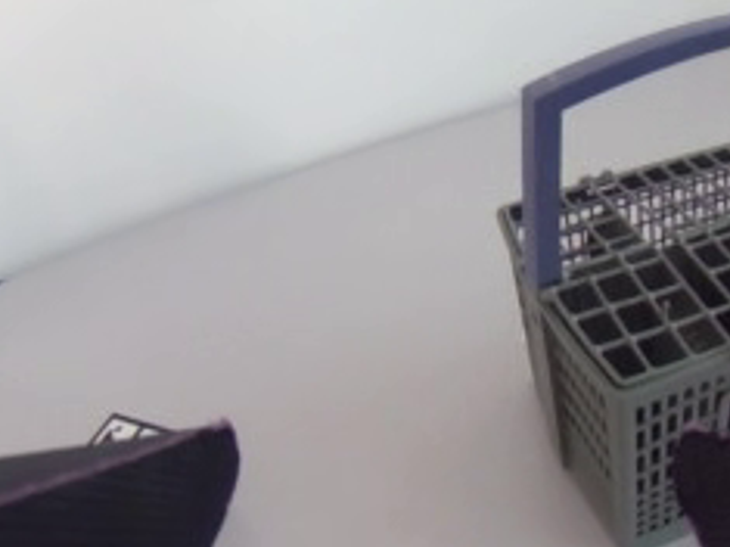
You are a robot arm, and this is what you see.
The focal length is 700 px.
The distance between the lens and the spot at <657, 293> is 266 mm.
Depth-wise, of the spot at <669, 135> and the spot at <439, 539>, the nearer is the spot at <439, 539>.
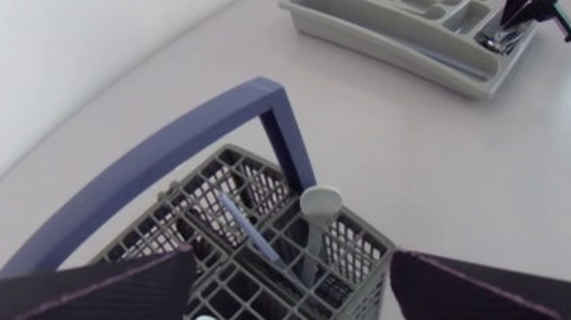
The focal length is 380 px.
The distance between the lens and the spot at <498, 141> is 395 mm.
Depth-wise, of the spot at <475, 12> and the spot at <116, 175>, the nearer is the spot at <116, 175>.
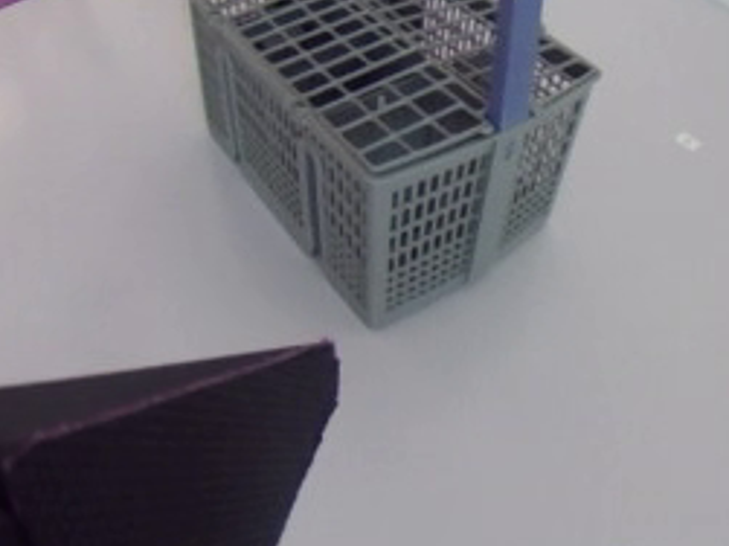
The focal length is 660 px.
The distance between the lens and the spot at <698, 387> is 334 mm.
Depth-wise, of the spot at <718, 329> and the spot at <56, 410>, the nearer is the spot at <56, 410>.
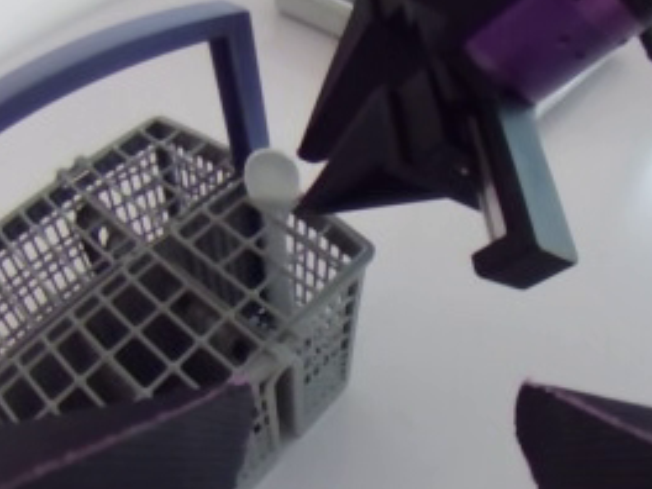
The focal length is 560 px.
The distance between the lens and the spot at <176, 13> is 177 mm.
